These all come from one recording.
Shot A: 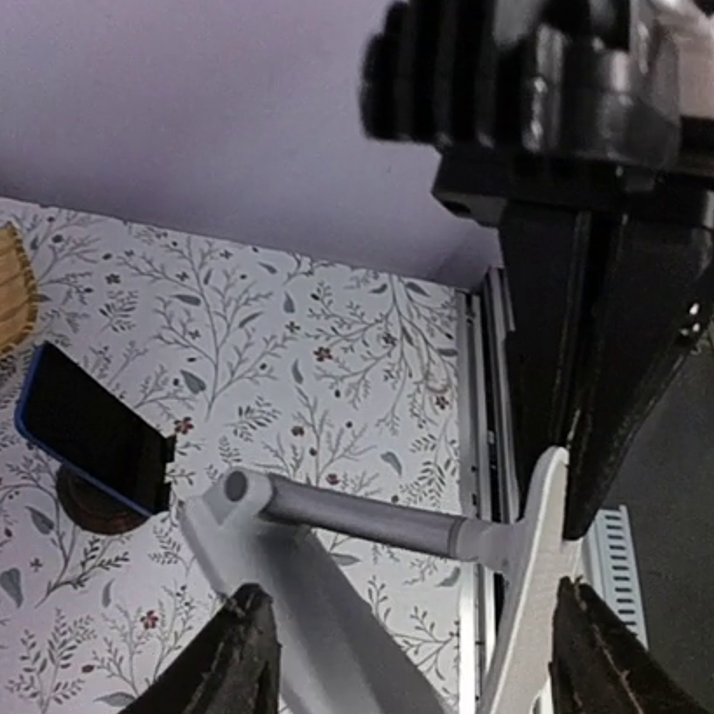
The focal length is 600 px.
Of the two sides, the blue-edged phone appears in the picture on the left.
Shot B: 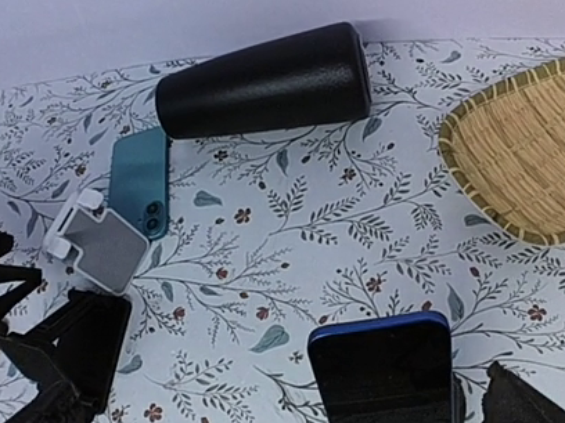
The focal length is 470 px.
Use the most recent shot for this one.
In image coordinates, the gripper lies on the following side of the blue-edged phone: left.
